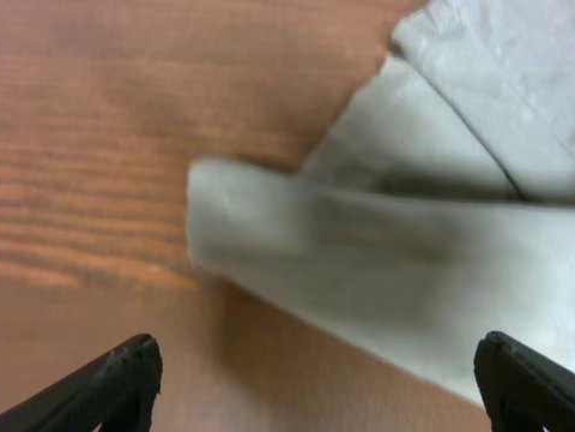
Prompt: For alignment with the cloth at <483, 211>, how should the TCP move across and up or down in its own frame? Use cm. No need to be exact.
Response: right 9, down 2

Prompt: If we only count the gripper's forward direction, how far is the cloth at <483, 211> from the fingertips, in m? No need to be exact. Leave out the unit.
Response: 0.13

